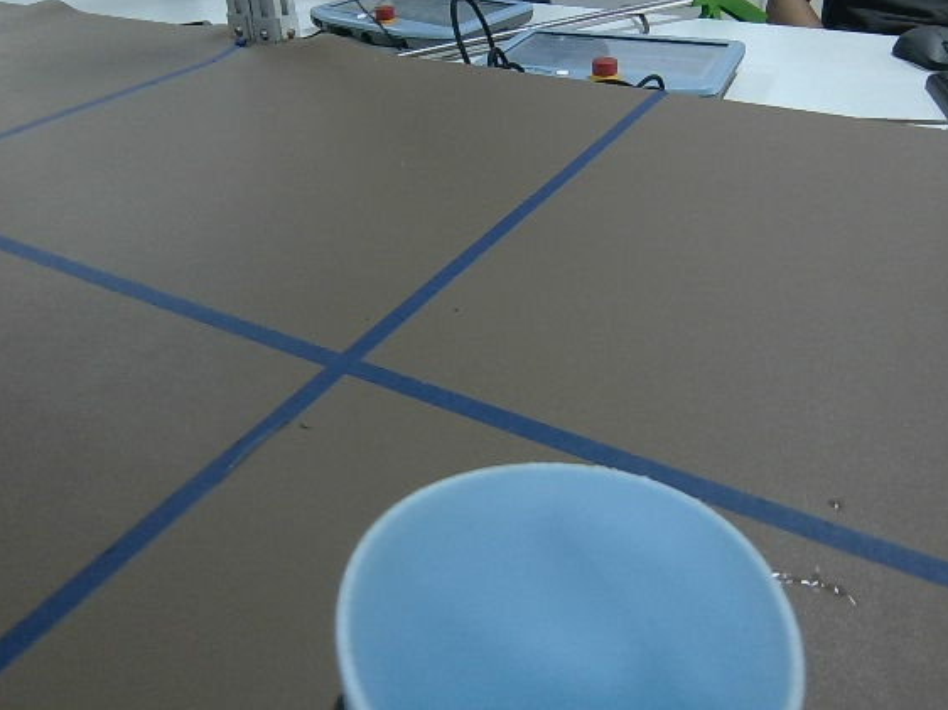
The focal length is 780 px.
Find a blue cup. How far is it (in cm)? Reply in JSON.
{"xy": [537, 584], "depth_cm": 15.7}
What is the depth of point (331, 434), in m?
0.289
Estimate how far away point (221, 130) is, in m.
0.565
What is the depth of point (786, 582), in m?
0.229
